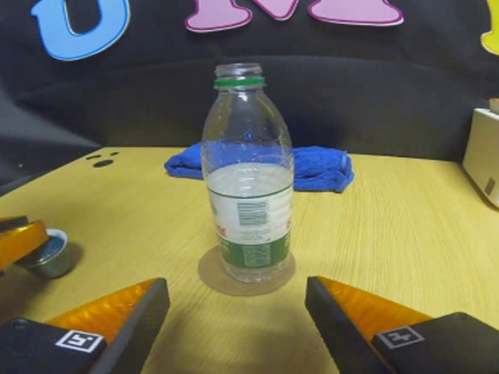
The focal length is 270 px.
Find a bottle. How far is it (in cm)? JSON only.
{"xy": [247, 187], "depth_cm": 18.9}
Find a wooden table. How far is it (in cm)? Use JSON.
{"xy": [413, 238], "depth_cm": 28.2}
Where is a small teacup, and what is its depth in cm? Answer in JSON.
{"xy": [54, 260], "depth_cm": 25.8}
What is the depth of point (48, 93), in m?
0.640
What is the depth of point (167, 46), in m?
0.488
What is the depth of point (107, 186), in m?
0.528
